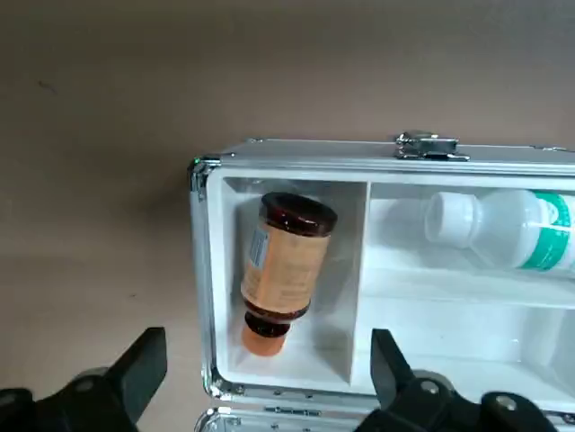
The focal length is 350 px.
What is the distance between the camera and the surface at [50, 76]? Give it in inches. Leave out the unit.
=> 11.6
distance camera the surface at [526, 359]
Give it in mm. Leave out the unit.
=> 237
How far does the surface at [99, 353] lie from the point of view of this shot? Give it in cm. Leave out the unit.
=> 37.9
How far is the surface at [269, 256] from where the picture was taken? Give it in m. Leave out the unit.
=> 0.189
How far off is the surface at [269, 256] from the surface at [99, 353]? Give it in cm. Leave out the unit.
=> 30.1
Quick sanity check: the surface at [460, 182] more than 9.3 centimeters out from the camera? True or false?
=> True
